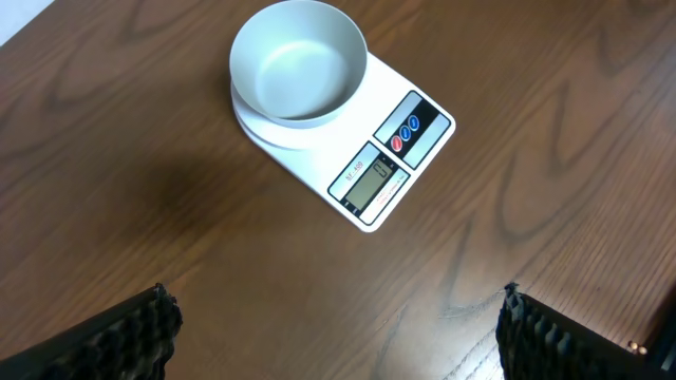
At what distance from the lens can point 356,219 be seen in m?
0.33

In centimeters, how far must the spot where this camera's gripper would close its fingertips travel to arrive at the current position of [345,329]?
25.2

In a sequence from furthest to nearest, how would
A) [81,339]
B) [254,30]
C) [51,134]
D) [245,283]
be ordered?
[51,134], [245,283], [254,30], [81,339]

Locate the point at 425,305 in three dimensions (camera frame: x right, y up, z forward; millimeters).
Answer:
(82, -112, 332)

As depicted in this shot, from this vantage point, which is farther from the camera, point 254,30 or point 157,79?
point 157,79

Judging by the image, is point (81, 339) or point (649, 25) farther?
point (649, 25)

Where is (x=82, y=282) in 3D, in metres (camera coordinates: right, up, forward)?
(-0.255, -0.091, 0.336)

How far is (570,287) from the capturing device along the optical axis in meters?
0.34

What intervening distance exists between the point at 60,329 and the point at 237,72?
29.8 centimetres

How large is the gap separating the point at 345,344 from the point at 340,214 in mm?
124

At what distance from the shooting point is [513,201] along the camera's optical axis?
0.35 m

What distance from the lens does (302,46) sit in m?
0.35

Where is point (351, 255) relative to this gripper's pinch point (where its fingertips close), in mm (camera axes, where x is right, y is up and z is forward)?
(11, -32, 247)

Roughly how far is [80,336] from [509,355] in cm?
10.3

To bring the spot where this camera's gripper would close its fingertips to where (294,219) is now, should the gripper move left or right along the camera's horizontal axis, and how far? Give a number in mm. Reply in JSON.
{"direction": "left", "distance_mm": 46}

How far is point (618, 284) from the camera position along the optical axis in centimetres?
33.7

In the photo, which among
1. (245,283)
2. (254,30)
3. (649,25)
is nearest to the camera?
(254,30)

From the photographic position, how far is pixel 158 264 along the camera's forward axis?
1.114 ft

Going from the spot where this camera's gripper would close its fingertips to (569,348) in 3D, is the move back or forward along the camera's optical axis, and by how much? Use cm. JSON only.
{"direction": "back", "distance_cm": 2.5}

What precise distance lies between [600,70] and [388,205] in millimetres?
299

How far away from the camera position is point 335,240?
1.134 ft

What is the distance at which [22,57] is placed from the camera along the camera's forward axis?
1.283 feet

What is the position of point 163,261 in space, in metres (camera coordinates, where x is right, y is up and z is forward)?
(-0.177, -0.071, 0.340)

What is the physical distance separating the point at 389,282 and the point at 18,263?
37.0 cm

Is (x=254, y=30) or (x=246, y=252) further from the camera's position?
(x=246, y=252)

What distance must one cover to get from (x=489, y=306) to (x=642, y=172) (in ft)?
0.73

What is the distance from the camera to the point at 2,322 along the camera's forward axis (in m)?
0.33
